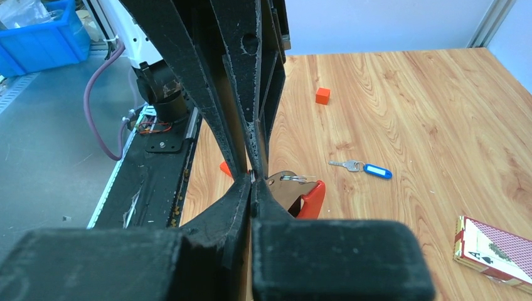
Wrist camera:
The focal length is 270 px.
<question>The playing-card box @ [494, 251] doesn't move. Which direction in the frame, up or down, does the oblong blue plastic tag have to travel to reach it? Return JSON.</question>
<answer>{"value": "down"}</answer>
<question>Would a 9.7 centimetres advance of the gripper push its fingertips past the spot where they're even with the playing-card box @ [494, 251]? Return JSON.</question>
<answer>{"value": true}</answer>
<question>From the viewpoint of the camera, is the oblong blue plastic tag to the right or left of the playing-card box @ [494, 251]? Return JSON.</question>
<answer>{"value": "left"}</answer>
<question>Advancing 9 centimetres: do the gripper fingertips pass the oblong blue plastic tag? Return JSON.</question>
<answer>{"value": false}</answer>
